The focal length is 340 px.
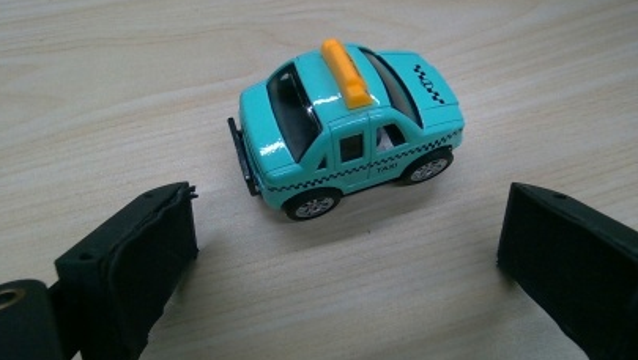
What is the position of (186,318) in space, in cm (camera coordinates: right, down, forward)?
(-3.6, 3.8, 9.3)

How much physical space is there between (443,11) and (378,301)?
0.126 metres

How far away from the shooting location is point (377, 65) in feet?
0.312

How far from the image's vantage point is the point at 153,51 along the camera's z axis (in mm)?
140

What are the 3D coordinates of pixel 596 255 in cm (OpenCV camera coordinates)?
(5.0, 1.4, 6.1)

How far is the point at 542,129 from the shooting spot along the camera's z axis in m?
0.120

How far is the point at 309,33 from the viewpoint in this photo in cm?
14.3

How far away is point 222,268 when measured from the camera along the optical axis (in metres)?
0.099

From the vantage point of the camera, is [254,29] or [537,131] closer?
[537,131]

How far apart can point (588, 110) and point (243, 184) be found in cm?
12.6

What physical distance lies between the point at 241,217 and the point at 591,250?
86 mm

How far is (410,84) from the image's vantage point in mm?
99

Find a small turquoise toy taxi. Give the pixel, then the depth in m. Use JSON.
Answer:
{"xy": [350, 126], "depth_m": 0.083}

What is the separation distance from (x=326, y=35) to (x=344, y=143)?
0.077 meters

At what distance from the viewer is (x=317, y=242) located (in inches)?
4.02

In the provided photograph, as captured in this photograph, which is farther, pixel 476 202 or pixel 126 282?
pixel 476 202

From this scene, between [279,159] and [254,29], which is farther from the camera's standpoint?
[254,29]

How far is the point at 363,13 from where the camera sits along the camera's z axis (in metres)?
0.149
